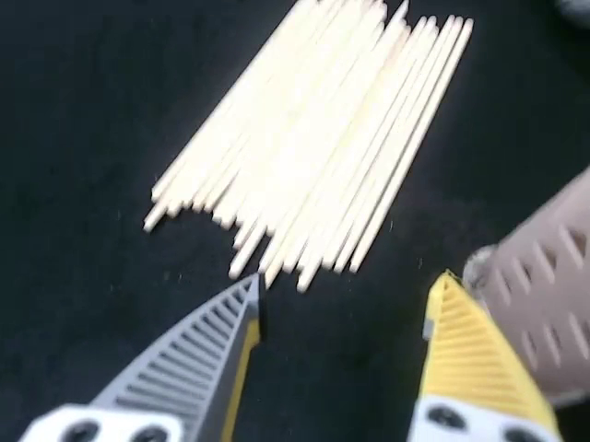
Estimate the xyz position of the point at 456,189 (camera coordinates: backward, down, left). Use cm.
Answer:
(-23.3, -1.5, -9.5)

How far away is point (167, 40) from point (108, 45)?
38mm

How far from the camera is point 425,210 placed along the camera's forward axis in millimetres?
227

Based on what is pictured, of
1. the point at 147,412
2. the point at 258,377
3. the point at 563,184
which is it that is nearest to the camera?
the point at 147,412

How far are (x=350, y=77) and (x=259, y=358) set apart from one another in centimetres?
17.4

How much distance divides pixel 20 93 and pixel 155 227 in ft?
0.419

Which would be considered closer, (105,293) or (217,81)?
(105,293)

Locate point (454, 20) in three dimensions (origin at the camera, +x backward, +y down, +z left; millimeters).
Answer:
(-286, -133, -115)

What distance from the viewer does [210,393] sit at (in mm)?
84

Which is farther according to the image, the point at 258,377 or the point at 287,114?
the point at 287,114

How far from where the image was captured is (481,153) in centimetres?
24.3

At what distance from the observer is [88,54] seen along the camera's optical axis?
269 mm

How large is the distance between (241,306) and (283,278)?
0.096m

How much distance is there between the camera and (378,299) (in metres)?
0.206

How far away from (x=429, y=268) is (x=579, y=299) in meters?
0.083

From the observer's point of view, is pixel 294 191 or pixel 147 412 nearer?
pixel 147 412

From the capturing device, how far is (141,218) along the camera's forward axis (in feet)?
0.727

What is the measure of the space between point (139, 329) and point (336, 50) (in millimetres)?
203

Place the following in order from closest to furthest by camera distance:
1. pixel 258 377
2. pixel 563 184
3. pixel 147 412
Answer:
pixel 147 412, pixel 258 377, pixel 563 184

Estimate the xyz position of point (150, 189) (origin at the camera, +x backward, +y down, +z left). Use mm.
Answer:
(-229, -14, 73)

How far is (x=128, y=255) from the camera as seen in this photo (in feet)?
0.699

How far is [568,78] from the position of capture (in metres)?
0.269

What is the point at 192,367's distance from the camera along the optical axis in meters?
0.092
